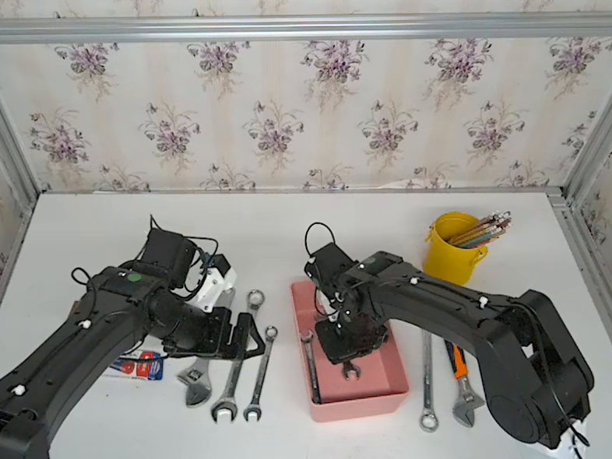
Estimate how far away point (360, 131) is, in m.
1.168
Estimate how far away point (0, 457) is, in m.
0.427
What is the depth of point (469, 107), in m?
1.123
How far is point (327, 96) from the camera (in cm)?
110.7
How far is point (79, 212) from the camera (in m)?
1.235
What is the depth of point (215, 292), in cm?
79.0
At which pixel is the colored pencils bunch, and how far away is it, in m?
(486, 230), 0.963 m
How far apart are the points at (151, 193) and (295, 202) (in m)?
0.321
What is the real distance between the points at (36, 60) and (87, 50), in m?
0.095
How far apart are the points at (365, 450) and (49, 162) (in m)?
0.856
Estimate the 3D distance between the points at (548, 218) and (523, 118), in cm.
21.9
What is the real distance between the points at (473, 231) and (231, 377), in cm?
48.5
